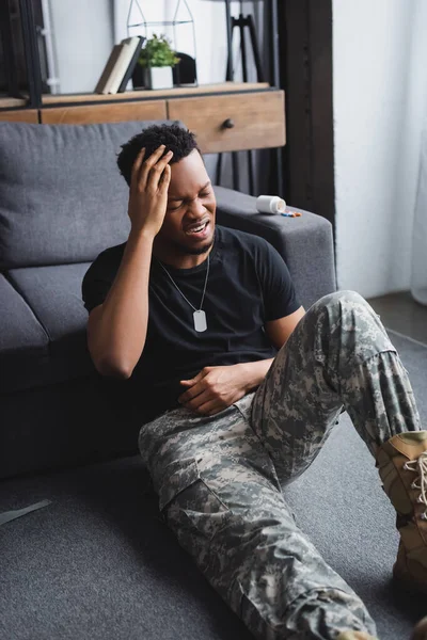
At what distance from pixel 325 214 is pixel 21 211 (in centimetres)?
137

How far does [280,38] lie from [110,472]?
2.03 metres

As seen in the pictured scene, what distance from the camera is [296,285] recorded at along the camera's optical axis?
2297 millimetres

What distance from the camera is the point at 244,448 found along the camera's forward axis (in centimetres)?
163

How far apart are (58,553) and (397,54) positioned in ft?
7.61

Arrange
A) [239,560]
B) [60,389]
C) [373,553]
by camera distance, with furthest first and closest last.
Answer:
[60,389] > [373,553] > [239,560]

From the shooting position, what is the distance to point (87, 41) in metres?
3.22

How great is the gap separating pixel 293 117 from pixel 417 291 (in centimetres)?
87

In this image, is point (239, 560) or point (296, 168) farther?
point (296, 168)

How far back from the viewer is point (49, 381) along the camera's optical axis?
1.98m

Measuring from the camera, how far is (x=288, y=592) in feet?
4.25

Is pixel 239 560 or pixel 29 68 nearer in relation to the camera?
pixel 239 560

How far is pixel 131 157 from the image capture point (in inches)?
70.6

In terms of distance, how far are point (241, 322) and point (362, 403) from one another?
44 centimetres

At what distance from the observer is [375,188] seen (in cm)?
328

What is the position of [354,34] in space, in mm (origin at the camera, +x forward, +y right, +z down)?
(3072, 530, -1070)

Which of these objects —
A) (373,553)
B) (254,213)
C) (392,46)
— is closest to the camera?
(373,553)

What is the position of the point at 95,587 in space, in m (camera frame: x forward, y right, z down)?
(1.63, -0.23, 0.53)

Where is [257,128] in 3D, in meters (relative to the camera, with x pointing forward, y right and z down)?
(3.19, 0.17, -0.75)

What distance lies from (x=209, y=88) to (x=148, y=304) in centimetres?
165

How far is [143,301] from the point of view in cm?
167

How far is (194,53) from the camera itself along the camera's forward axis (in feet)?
11.0

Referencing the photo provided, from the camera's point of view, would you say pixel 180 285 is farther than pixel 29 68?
No
